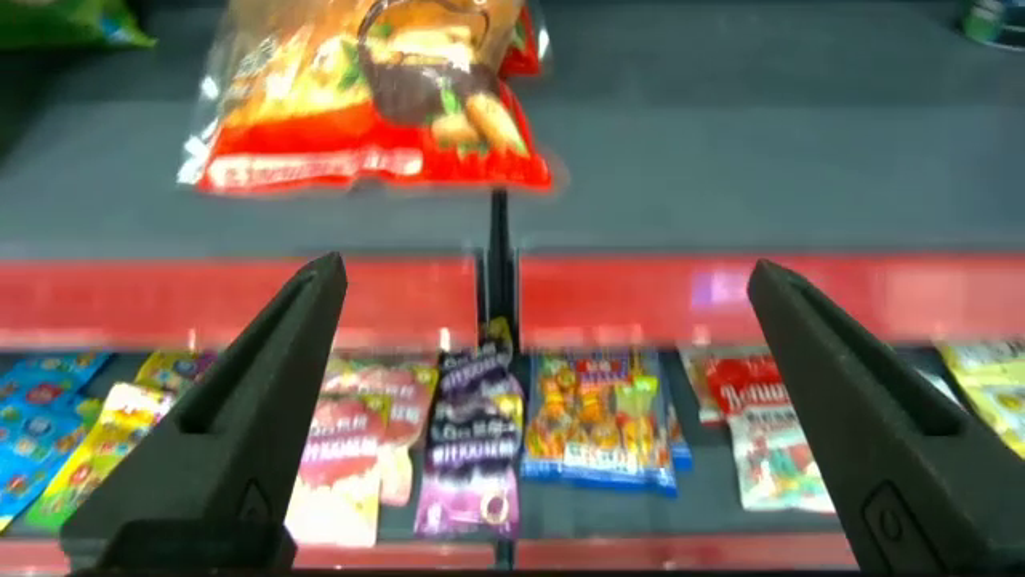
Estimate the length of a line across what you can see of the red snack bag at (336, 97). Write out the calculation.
Real span ≈ 15.2 cm
Opposite edges: (200, 97), (513, 97)
Apparent span = 513 − 200 = 313 px
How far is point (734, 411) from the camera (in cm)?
54.0
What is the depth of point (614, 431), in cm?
51.8
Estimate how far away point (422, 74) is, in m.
0.218
